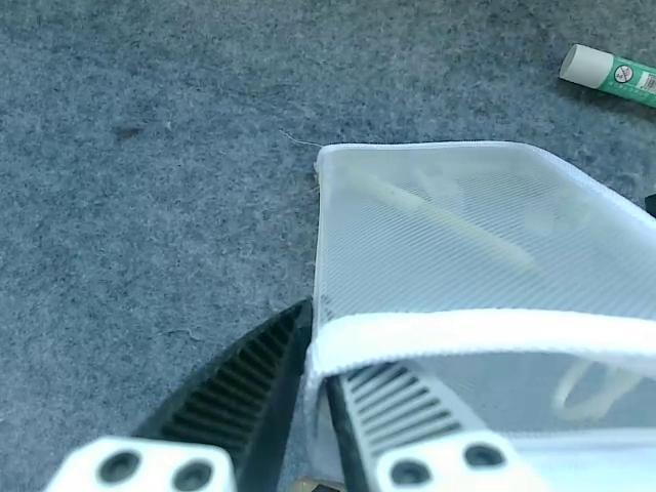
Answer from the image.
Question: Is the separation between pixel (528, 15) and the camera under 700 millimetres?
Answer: yes

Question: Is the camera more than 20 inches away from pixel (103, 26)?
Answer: no

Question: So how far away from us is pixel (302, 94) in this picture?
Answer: 30 centimetres from the camera.

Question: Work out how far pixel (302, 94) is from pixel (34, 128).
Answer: It's about 18 centimetres.

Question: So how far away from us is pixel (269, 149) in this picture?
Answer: I'd estimate 30 centimetres.

